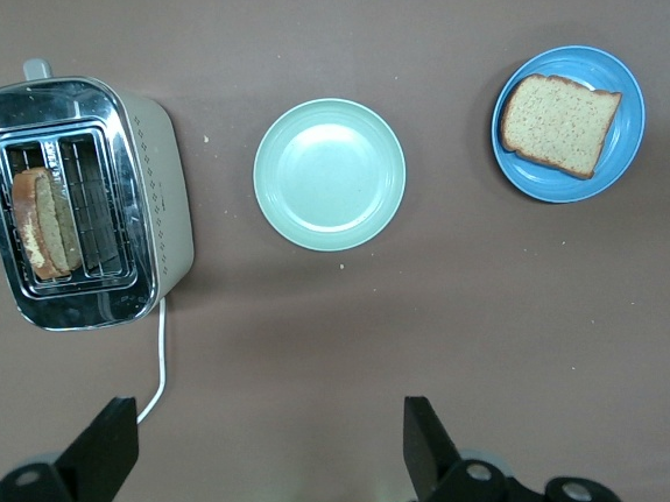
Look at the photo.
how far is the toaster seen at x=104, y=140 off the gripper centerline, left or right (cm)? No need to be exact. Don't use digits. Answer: Left eighteen centimetres
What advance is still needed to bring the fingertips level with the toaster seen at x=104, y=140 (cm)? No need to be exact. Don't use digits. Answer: Twenty-seven centimetres
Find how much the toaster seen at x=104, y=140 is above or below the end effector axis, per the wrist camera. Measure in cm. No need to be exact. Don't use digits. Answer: Up thirteen centimetres
